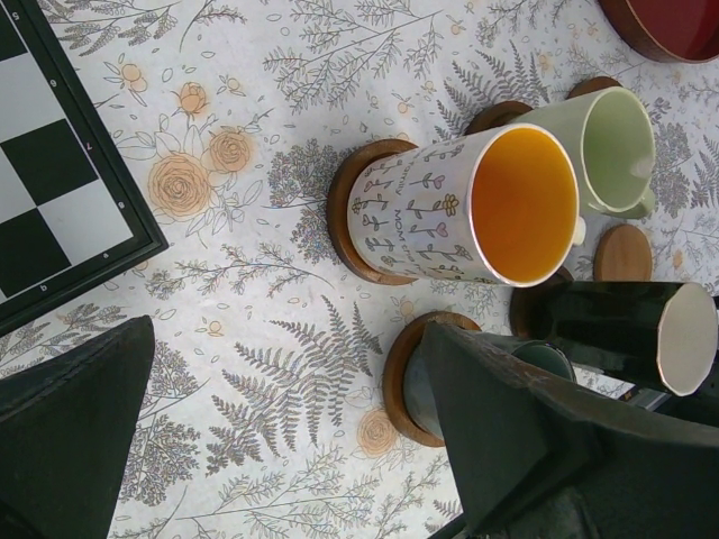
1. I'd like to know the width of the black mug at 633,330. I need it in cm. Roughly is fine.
8 cm
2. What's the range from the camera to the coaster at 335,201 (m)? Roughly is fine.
0.34 m
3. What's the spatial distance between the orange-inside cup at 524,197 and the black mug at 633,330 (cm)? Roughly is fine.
15 cm
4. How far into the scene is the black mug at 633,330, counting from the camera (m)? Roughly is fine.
0.35 m
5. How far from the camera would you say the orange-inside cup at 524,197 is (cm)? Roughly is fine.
29 cm
